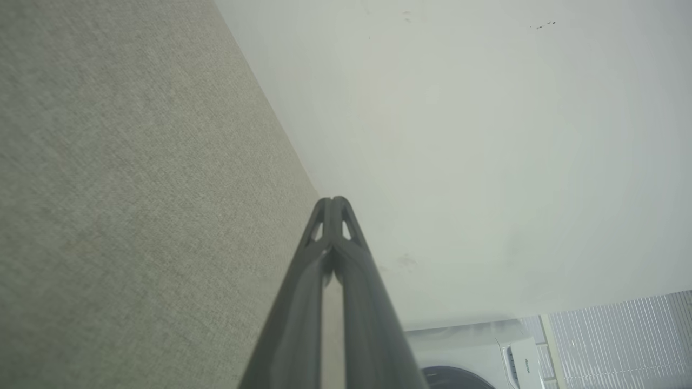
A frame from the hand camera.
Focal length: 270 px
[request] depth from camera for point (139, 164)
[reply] ~6.2 inches
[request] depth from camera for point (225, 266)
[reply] ~8.0 inches
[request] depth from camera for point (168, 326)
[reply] ~6.0 inches
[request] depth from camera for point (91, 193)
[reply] ~5.1 inches
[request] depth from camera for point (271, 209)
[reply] ~11.1 inches
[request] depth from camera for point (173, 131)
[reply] ~7.3 inches
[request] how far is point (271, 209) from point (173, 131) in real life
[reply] ~4.8 inches
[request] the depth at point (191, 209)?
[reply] ~7.3 inches
